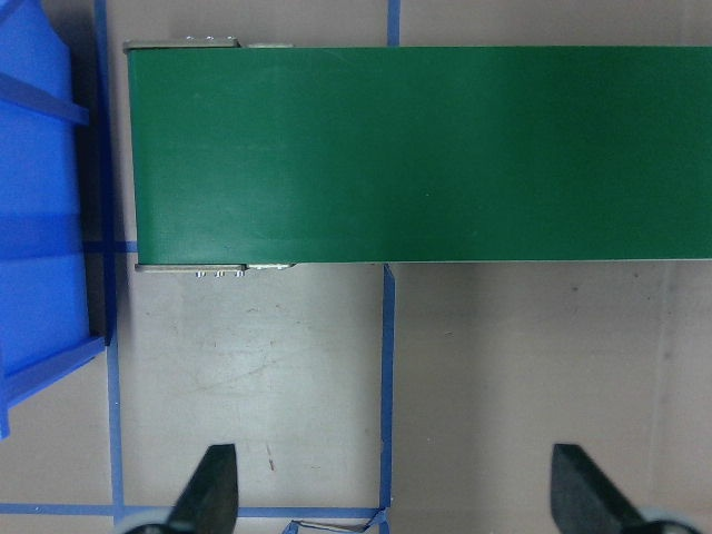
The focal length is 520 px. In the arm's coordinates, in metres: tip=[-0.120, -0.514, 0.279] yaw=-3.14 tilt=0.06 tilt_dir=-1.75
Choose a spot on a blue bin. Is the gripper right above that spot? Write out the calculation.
Blue bin: at (46, 342)
Where the gripper would land: (372, 317)
Gap right in the picture: about -0.243 m
Gap up in the picture: about -0.003 m
Picture right, in the arm's axes = (cos(yaw), sin(yaw)) = (cos(-3.14), sin(-3.14)) = (-1.000, -0.002)
Picture up, in the arm's axes = (-sin(yaw), cos(yaw)) = (0.002, -1.000)
Move = gap right * picture right + gap up * picture up = -0.243 * (-1.000, -0.002) + (-0.003) * (0.002, -1.000) = (0.243, 0.003) m
New position = tip + move = (-0.120, -0.514) + (0.243, 0.003) = (0.123, -0.511) m
Distance to move = sqrt(0.243^2 + 0.003^2) = 0.243 m
Lined up (within 0.02 m)? 0.243 >= 0.02, so no
